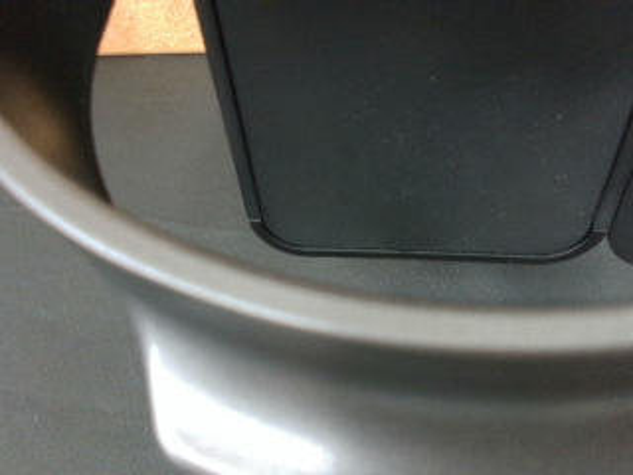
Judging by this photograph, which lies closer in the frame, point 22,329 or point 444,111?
point 444,111

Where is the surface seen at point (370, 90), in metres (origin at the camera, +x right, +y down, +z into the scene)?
(0.012, -0.040, 0.168)

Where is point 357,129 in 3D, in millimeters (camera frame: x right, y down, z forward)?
(9, -31, 178)

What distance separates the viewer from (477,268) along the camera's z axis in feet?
1.081

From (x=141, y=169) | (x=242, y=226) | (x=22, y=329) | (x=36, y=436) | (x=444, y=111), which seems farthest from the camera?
(x=141, y=169)

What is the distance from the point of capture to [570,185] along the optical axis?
0.598ft

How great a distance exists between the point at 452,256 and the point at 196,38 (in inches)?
14.80

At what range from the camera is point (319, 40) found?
15.9 cm

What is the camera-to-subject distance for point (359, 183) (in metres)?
0.192

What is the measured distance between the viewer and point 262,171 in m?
0.194

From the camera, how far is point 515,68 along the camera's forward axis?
0.516 feet

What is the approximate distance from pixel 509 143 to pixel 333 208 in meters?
0.060

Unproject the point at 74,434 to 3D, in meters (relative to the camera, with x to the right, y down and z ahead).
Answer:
(-0.118, 0.092, 0.284)

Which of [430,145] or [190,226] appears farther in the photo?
[190,226]

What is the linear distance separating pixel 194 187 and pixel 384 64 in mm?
263

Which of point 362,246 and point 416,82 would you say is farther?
point 362,246

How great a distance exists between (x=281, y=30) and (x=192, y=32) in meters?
0.379

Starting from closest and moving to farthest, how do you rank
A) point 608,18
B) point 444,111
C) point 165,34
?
point 608,18, point 444,111, point 165,34

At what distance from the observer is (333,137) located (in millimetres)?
181

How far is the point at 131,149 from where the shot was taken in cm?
43.2

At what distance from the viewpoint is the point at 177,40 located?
513 millimetres

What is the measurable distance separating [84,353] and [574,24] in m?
0.273
